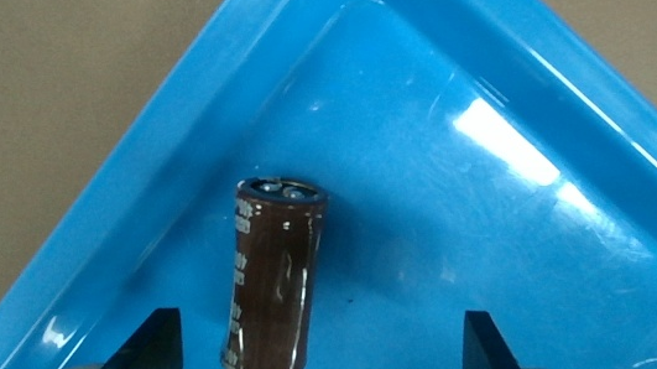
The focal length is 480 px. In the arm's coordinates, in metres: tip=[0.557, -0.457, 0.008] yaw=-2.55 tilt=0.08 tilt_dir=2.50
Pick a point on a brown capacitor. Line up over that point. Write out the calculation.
Brown capacitor: pixel (272, 280)
Going straight down, the gripper lands at: (324, 317)
Error right in the image ~ -0.013 m
Error up in the image ~ 0.028 m
Image right, in the arm's axes = (cos(yaw), sin(yaw)) = (cos(-2.55), sin(-2.55)) = (-0.830, -0.558)
Image up, in the arm's axes = (-sin(yaw), cos(yaw)) = (0.558, -0.830)
Move = error right * image right + error up * image up = -0.013 * (-0.830, -0.558) + 0.028 * (0.558, -0.830) = (0.026, -0.016) m
New position = tip + move = (0.557, -0.457) + (0.026, -0.016) = (0.583, -0.473) m
Length of the move = sqrt(0.026**2 + (-0.016)**2) = 0.031 m
Lined up before moving (within 0.02 m)? 0.031 >= 0.02, so no
